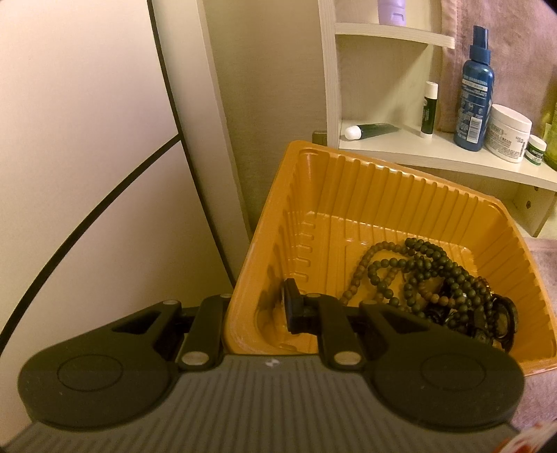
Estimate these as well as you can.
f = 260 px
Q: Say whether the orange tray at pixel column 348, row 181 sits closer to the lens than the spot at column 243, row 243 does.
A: yes
